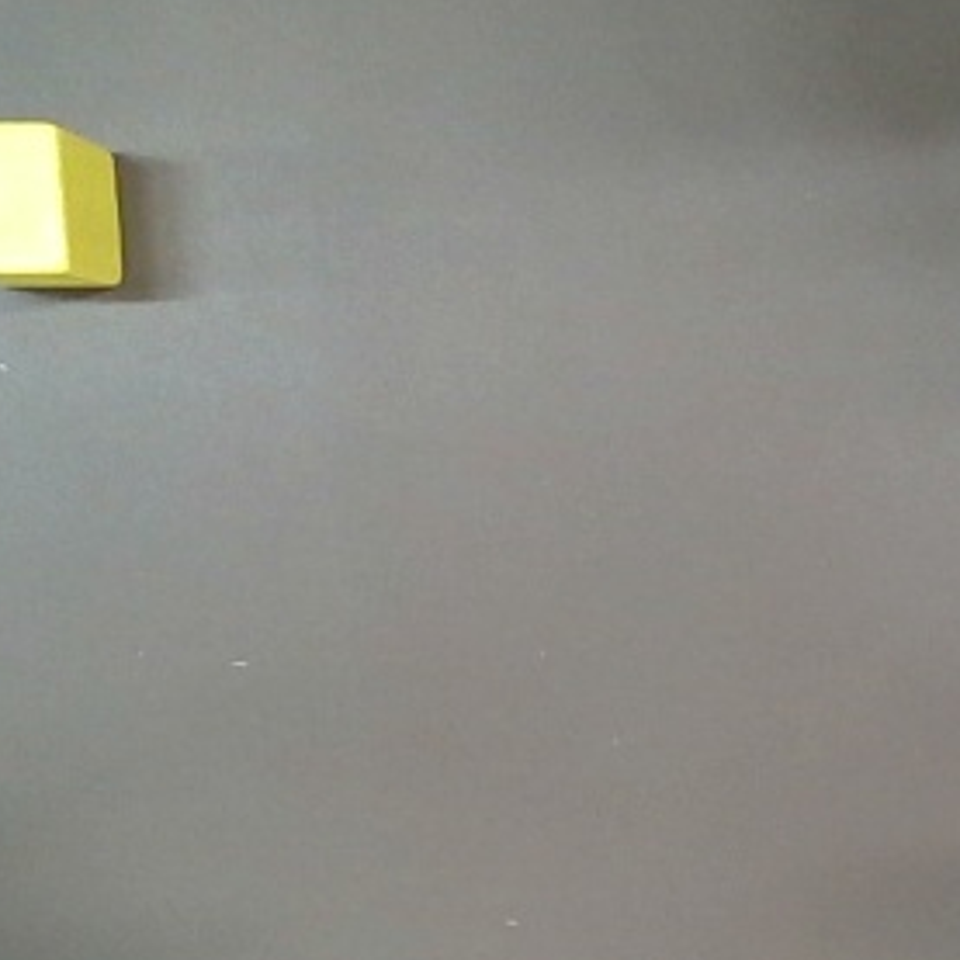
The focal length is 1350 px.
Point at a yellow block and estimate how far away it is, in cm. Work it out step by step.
Position in the image: (15, 192)
Opposite edges: (17, 123), (17, 285)
Apparent size = 285 - 123 = 162 px
True size ~ 5.3 cm
Distance = focal length * true size / apparent size = 1350 * 5.3 / 162 = 44.2 cm
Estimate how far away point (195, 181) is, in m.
0.50
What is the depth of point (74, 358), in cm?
51.4
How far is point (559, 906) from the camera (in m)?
0.56
